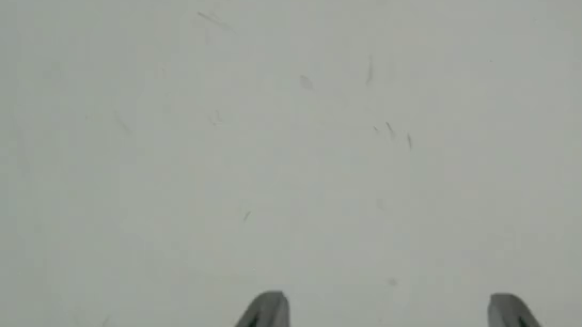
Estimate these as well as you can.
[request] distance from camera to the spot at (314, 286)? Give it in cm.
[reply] ~58.4 centimetres
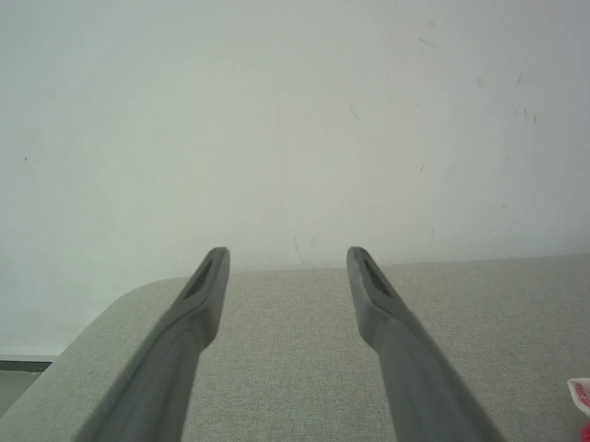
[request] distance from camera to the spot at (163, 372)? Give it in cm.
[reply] ~6.3 centimetres
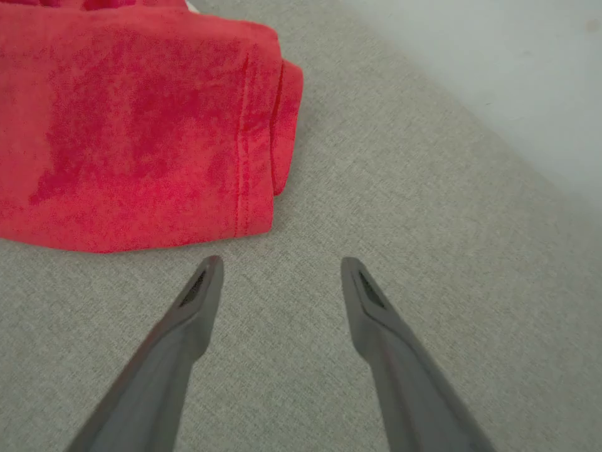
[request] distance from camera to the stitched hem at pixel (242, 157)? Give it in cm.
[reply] ~17.1 centimetres
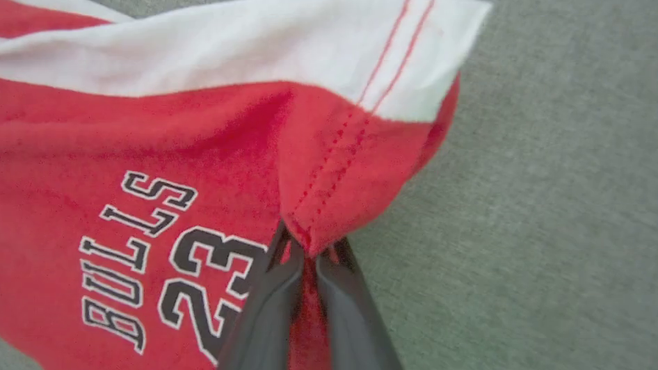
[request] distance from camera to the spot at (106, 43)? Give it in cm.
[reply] ~11.6 centimetres
